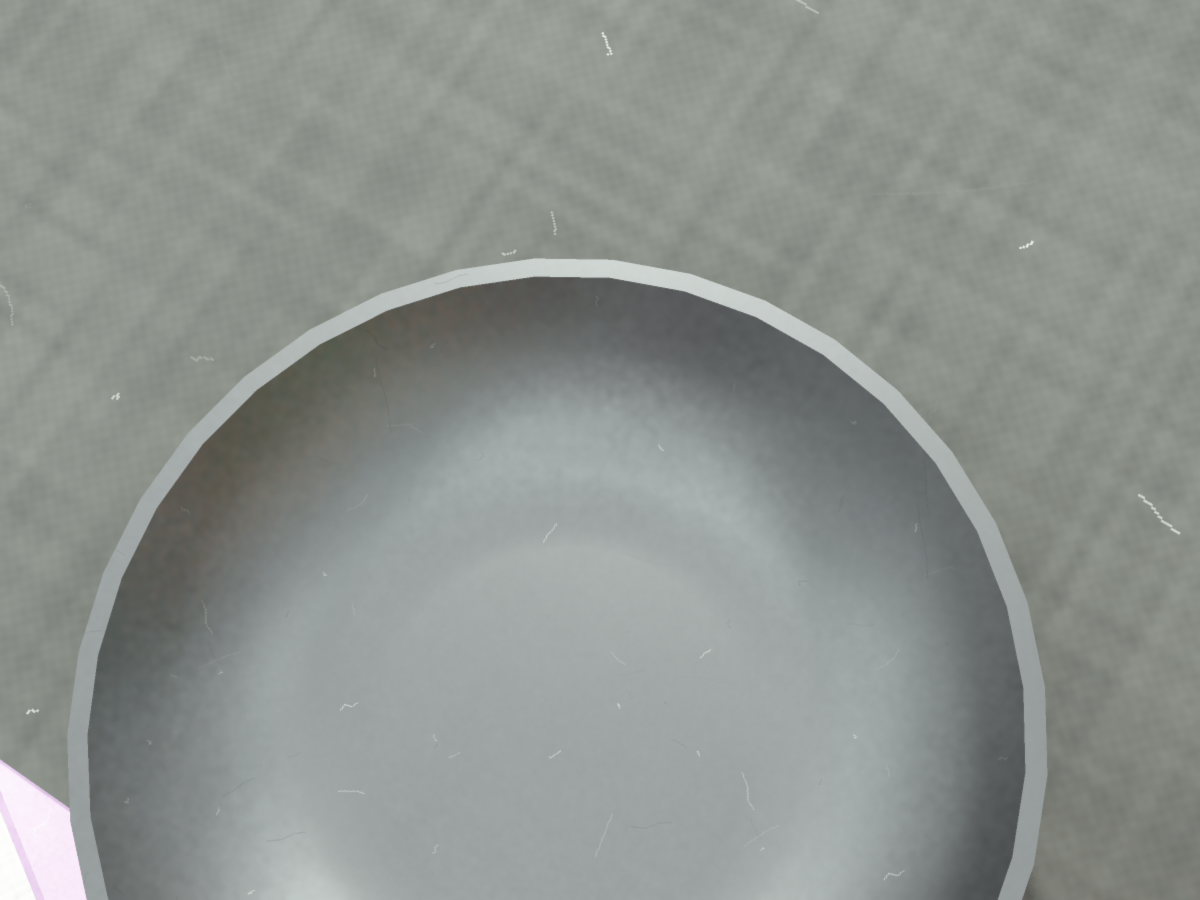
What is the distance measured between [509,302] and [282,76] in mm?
74

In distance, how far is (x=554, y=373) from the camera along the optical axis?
10.61 inches

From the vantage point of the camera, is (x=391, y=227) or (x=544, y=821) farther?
(x=391, y=227)

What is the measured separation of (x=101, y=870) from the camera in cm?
23.9

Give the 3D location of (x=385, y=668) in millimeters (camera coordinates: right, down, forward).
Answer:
(-34, 35, 267)

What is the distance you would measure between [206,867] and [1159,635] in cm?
15.1

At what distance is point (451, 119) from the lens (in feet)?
0.98

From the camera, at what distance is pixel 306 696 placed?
266mm

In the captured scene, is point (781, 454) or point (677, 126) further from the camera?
point (677, 126)

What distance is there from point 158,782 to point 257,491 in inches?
1.83

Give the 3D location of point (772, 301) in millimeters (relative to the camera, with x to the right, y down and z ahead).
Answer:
(29, -25, 285)

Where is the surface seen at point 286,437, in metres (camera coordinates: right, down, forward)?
(-0.049, -0.002, 0.264)

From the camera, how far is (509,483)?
0.27 m

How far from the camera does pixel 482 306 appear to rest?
0.864 feet

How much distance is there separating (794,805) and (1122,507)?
0.235 feet

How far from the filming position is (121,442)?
0.29 meters

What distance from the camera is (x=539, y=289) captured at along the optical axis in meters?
0.26

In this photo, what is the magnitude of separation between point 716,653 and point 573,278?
0.206 ft

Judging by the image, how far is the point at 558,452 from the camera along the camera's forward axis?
273 millimetres

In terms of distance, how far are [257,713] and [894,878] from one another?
10.0 cm

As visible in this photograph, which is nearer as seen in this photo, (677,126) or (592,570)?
(592,570)
